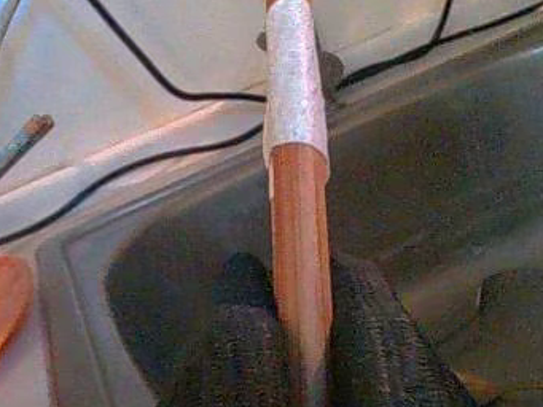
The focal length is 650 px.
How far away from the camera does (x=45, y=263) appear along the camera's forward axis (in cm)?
42.9

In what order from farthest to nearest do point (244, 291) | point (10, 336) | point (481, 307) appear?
point (481, 307), point (10, 336), point (244, 291)

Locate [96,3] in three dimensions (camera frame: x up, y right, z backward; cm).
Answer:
(13.6, -12.1, -44.6)

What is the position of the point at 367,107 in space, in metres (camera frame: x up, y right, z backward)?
(0.077, 0.077, -0.540)

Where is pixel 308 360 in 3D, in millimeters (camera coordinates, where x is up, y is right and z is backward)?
(-19, 4, -75)

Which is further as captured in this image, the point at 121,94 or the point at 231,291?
the point at 121,94

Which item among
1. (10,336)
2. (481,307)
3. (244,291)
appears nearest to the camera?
(244,291)

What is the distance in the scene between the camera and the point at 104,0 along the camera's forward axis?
0.518m

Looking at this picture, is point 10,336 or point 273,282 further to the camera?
point 10,336

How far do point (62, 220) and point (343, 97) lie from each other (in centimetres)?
26.7

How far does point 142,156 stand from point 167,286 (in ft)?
0.485

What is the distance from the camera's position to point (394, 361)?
6.8 centimetres

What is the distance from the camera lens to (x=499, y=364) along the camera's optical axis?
473 millimetres

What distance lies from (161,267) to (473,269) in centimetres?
27.8

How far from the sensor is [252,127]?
1.873ft

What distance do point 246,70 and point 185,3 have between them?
0.077 m

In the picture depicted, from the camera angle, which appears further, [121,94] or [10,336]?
[121,94]

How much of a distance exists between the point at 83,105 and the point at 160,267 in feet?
0.556

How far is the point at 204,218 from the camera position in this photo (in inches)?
18.87

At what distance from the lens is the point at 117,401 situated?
0.240 metres

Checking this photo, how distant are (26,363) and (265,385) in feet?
0.885

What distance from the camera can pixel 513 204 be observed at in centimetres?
57.7

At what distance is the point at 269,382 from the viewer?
6.6cm
